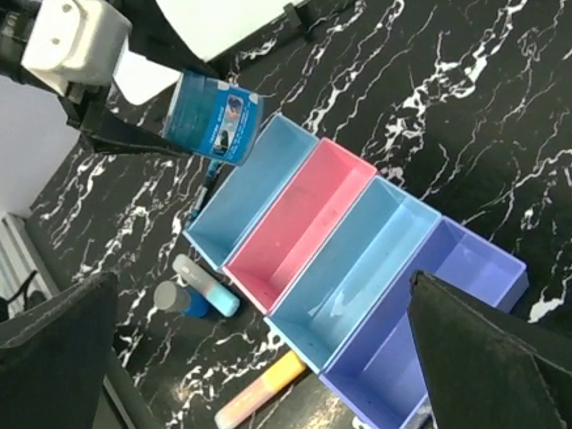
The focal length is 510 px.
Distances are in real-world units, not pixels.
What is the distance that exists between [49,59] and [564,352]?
0.275 meters

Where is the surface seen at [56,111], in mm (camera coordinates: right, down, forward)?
(-390, -175, 854)

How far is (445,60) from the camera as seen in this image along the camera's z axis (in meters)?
0.555

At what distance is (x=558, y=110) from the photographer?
1.568 ft

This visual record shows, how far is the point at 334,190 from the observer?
0.551 m

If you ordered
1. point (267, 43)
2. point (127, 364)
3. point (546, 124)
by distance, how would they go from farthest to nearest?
point (267, 43) → point (127, 364) → point (546, 124)

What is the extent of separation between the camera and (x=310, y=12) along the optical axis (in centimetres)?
68.5

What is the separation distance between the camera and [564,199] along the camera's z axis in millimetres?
449

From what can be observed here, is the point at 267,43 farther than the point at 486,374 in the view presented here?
Yes

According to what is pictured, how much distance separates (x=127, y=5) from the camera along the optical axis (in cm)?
32.7

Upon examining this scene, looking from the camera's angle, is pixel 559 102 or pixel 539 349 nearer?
pixel 539 349

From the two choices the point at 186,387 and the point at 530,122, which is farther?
the point at 186,387

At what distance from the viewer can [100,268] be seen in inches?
28.53

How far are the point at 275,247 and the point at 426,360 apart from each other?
412 mm

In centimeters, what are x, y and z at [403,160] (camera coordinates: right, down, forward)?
(12.2, -5.7, 54.0)

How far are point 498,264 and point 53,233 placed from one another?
669 millimetres

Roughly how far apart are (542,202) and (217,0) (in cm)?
47.9

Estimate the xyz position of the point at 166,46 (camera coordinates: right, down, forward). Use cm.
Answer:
(-9.0, -12.6, 38.1)

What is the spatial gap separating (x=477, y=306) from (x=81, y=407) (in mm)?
94

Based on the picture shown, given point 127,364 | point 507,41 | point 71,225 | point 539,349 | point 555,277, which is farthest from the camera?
point 71,225

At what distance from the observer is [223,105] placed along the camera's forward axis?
1.335 feet

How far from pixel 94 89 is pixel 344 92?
0.346m

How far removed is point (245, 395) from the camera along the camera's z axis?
521 mm
